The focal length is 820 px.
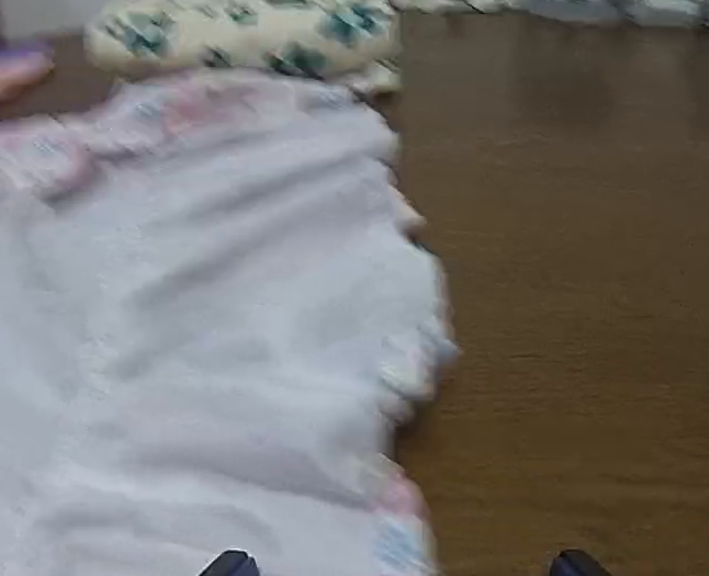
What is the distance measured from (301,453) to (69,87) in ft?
1.34

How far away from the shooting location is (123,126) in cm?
36.0

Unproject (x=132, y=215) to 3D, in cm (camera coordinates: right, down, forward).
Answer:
(-8.5, -2.9, 30.6)

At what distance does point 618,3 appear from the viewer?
610 millimetres

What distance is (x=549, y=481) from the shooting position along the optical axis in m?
0.19

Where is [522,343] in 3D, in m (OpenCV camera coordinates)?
(0.051, 0.017, 0.243)

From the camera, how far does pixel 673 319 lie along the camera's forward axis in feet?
0.82

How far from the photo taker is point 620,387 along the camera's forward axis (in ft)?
0.73

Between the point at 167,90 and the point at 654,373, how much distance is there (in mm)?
263

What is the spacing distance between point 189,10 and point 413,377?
1.046 feet

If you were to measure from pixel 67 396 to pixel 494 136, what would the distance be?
24.6 cm

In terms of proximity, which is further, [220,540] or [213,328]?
[213,328]

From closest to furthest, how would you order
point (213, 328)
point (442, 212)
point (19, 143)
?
point (213, 328) < point (442, 212) < point (19, 143)

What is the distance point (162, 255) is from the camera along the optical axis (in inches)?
10.90

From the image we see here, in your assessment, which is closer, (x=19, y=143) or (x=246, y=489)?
(x=246, y=489)

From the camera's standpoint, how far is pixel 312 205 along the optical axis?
0.29 meters

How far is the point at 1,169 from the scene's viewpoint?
346 mm

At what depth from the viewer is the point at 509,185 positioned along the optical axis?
0.34m

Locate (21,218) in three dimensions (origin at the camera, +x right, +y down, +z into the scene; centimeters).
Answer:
(-13.9, -3.1, 32.1)

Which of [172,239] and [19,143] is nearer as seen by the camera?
[172,239]

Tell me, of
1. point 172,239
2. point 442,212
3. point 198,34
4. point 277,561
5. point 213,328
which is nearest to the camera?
point 277,561

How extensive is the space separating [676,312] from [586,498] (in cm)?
9.5

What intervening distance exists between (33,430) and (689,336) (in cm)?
19.7
